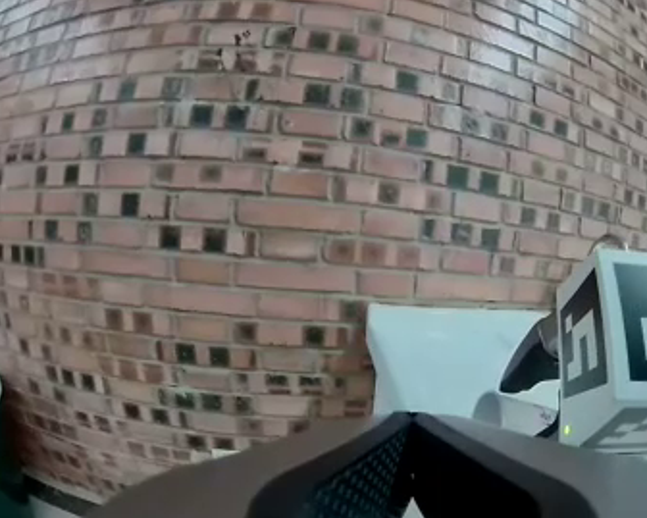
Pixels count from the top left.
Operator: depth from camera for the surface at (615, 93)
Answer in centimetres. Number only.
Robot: 49.0
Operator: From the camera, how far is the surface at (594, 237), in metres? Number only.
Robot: 0.546
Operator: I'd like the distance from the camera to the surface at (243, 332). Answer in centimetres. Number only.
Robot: 60.5
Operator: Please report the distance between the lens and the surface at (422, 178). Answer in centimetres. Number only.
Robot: 55.2
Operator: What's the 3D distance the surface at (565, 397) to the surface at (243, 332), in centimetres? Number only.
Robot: 58.2
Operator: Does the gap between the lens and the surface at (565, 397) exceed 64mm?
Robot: yes
